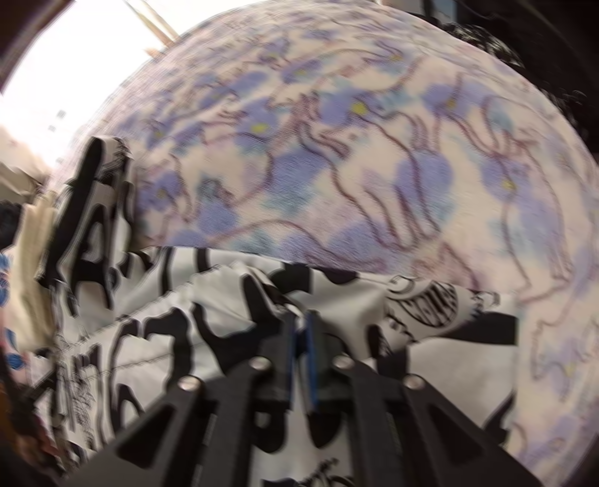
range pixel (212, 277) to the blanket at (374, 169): 11.7 centimeters
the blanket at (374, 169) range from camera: 13.0 centimeters
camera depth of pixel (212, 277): 12.1 centimeters
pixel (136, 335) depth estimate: 12.3 centimeters
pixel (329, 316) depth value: 10.9 centimeters
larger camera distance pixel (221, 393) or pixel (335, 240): Pixel (335, 240)
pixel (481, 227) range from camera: 10.1 centimeters
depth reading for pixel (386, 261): 11.5 centimeters
